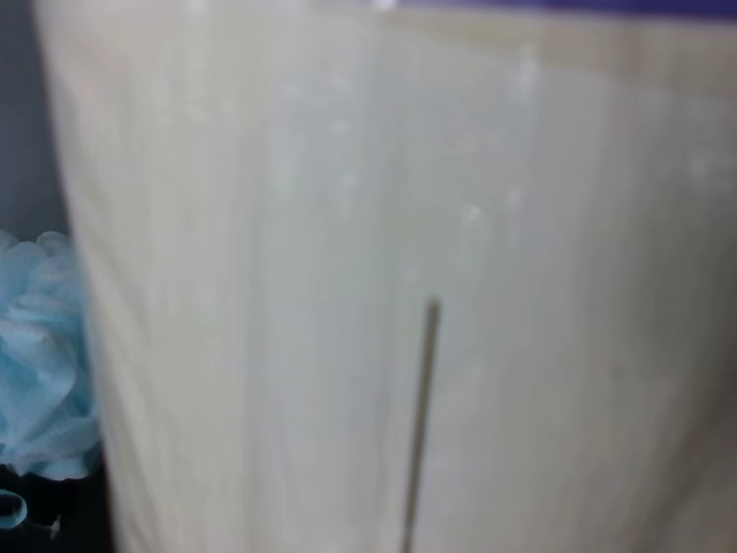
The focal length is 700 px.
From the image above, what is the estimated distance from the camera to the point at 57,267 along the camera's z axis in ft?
1.152

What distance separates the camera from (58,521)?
394mm

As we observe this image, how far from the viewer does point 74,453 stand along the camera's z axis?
348 mm

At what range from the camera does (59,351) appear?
0.330 m

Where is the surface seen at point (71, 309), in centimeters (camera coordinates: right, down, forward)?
(-14.1, 1.8, 33.8)

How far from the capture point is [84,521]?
0.393m

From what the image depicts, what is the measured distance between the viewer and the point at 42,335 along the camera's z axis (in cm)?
32.9

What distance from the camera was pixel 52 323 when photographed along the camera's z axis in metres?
0.333

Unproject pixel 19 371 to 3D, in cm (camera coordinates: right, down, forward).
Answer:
(-16.1, 4.6, 32.8)

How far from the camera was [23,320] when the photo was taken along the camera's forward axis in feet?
1.092

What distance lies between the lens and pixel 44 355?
32.8 cm
